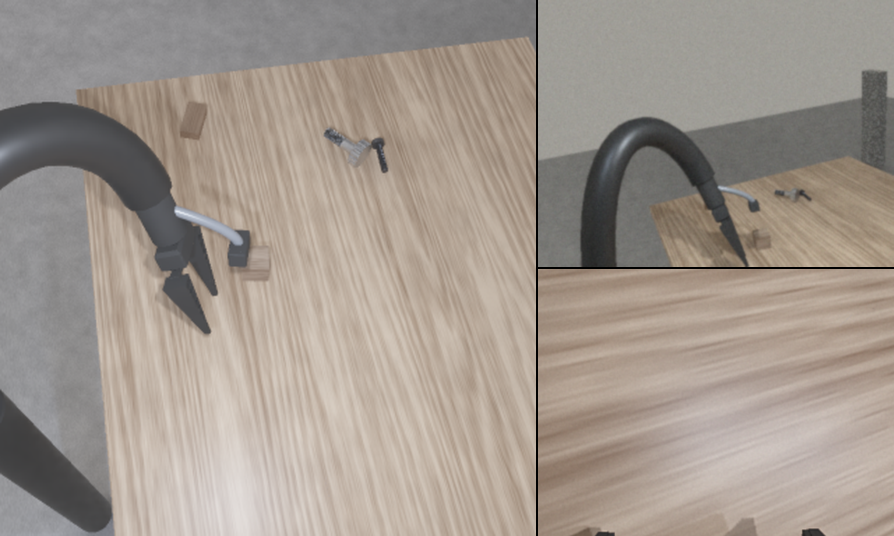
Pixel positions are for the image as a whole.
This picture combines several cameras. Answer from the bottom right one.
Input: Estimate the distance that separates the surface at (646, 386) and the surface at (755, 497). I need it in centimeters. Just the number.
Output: 7
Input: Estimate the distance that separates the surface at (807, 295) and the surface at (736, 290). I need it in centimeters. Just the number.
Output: 4
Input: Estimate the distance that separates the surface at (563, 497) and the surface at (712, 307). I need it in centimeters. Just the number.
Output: 11
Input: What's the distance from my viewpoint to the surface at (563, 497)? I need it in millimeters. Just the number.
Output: 122
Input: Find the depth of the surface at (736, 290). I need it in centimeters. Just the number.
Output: 16
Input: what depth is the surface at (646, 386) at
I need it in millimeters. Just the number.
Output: 138
